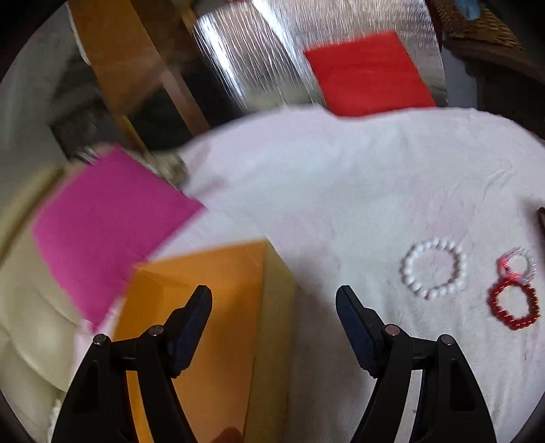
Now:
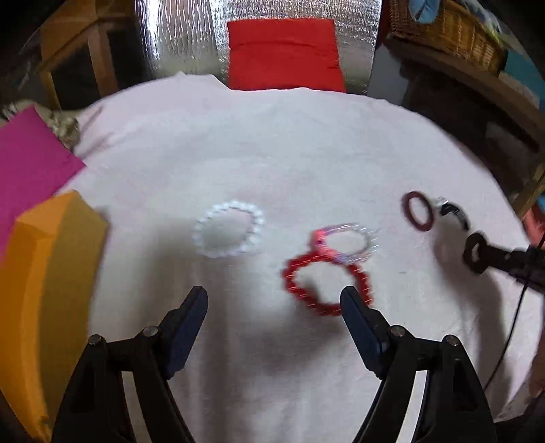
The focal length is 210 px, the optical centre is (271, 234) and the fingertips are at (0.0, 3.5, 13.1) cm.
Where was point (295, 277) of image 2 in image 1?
[498, 302]
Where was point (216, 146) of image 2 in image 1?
[377, 182]
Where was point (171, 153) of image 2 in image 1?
[326, 192]
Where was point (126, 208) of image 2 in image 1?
[307, 254]
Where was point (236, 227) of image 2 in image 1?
[444, 265]
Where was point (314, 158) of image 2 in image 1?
[467, 185]
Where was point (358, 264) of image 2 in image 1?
[529, 283]
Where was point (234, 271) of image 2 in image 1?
[457, 306]
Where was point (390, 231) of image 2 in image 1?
[537, 249]
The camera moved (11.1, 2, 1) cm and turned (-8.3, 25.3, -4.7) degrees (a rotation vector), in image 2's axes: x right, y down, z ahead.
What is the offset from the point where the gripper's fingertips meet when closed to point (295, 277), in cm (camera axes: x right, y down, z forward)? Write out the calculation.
Same point in image 1: (498, 302)
Lens distortion: too large to triangulate
Estimated depth ≈ 16.0 cm
Right of the camera = (x - centre x) × depth / focal length = (295 - 271) × 16.0 / 210 = 1.8 cm
Down from the camera = (y - centre y) × depth / focal length = (277 - 234) × 16.0 / 210 = 3.3 cm
From the fingertips = (right, down, depth) - fingertips = (1.8, 3.3, 16.0) - (0.0, 3.5, 13.1) = (1.8, -0.2, 2.9) cm
Is that point where the fingertips would close? no
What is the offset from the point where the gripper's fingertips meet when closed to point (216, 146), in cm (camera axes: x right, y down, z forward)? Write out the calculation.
Same point in image 1: (377, 182)
Lens distortion: too large to triangulate
Estimated depth ≈ 27.6 cm
Right of the camera ≈ -7.9 cm
Down from the camera ≈ -12.7 cm
From the fingertips = (right, down, depth) - fingertips = (-7.9, -12.7, 27.6) - (0.0, 3.5, 13.1) = (-7.9, -16.2, 14.5) cm
Is that point where the fingertips would close? no
